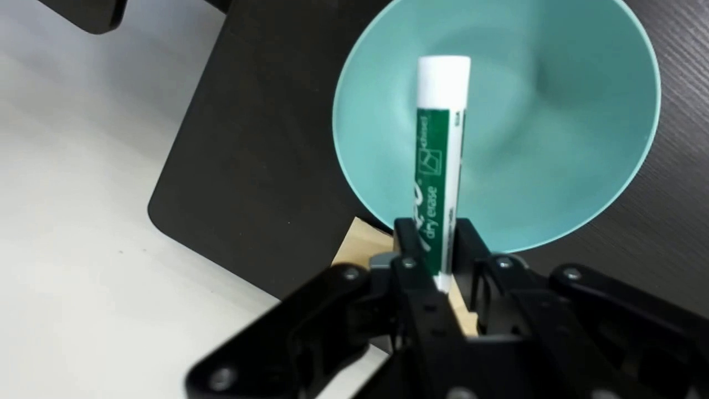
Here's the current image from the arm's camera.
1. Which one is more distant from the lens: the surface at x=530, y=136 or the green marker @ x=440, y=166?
surface at x=530, y=136
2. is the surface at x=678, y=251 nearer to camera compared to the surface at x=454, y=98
No.
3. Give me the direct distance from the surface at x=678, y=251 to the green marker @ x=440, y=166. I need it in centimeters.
28.9
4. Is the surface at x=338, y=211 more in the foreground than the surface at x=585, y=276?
No.
